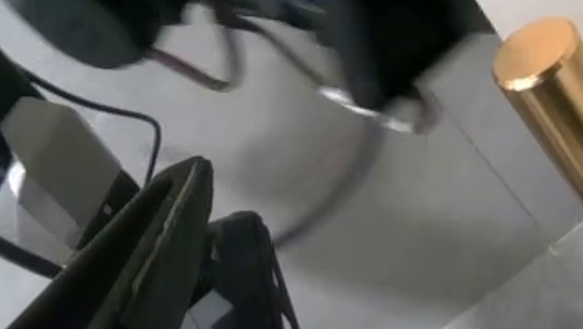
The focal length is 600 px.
If you stretched a string from the point at (580, 286) straight to the point at (433, 297), how long would it be? A rough figure will do. Write numbers in words.
Two hundred twenty millimetres.

How far back from the lens is the point at (511, 289)? A rough figure will do. Write numbers in words.
Eight hundred seventy millimetres.

What's the depth of the point at (433, 297) in this frame? A rough figure will do. Write numbers in words.
Eight hundred eighty-eight millimetres.

Give me the depth of the point at (580, 286). A rough figure will do. Write numbers in words.
Seven hundred eighty-six millimetres.

Let me know the depth of the point at (471, 264). A rough figure will do. Write numbers in words.
Eight hundred fifty-eight millimetres.

How much distance lies between the point at (471, 264) and the point at (545, 184), point to point? A rough figure will do. Write numbers in words.
One hundred sixty-three millimetres.

